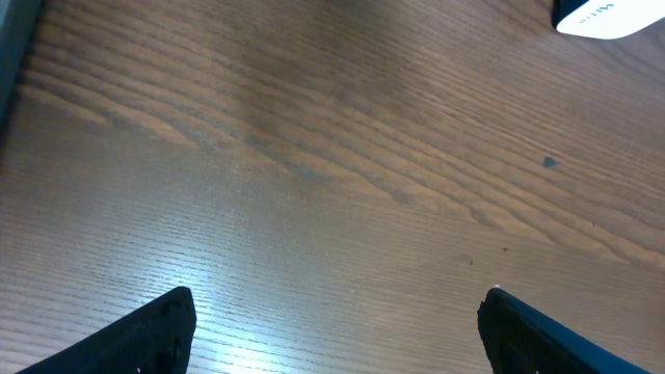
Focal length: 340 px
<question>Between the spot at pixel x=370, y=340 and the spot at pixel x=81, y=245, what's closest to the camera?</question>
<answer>spot at pixel x=81, y=245</answer>
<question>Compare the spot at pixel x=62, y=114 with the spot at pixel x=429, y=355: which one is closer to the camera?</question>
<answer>spot at pixel x=62, y=114</answer>
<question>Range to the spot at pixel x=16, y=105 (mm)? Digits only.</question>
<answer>224</answer>
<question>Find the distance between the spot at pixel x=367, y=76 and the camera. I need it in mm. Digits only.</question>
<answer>282</answer>
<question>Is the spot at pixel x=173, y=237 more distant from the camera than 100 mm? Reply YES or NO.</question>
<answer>YES.</answer>
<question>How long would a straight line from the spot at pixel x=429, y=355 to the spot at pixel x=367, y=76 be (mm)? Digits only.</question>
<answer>256</answer>
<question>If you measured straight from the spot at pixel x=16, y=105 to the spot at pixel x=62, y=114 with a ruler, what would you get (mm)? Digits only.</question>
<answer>27</answer>
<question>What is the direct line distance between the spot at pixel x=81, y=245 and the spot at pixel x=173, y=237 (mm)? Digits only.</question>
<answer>61</answer>
